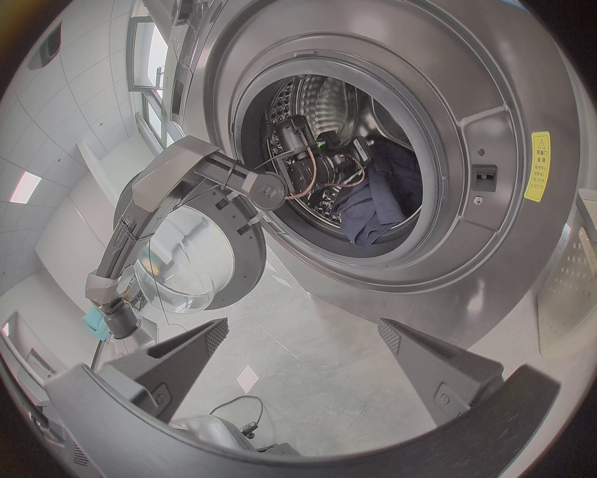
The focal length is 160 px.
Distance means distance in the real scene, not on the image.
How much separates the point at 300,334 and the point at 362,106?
0.733 meters

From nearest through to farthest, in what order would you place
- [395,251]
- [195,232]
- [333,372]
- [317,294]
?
[395,251], [195,232], [333,372], [317,294]

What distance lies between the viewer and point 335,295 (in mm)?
484

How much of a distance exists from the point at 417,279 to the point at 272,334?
59.9 cm

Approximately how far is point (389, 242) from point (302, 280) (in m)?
0.387

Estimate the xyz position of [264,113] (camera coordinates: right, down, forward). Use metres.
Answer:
(-0.054, -0.199, 0.215)

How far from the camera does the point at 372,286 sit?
30.2 centimetres

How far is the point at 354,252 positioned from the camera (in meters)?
0.301

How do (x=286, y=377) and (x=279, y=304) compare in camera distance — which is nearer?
(x=286, y=377)

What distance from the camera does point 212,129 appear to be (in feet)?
0.795

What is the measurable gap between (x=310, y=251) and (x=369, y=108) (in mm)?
366

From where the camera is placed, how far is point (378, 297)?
31.4cm

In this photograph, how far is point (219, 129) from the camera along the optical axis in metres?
0.236

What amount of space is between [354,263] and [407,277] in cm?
10.1

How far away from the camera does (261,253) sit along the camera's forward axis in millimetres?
403

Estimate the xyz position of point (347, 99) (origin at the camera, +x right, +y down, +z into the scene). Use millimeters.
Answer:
(118, -335, 305)

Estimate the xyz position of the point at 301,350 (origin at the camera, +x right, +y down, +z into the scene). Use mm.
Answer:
(8, 400, 502)

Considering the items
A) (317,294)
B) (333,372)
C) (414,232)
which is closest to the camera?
(414,232)

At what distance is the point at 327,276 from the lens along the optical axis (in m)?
0.399

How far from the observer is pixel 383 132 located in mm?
314

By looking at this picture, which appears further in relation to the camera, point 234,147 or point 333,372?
point 333,372

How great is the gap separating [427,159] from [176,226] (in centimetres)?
44.1

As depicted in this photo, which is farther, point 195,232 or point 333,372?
point 333,372
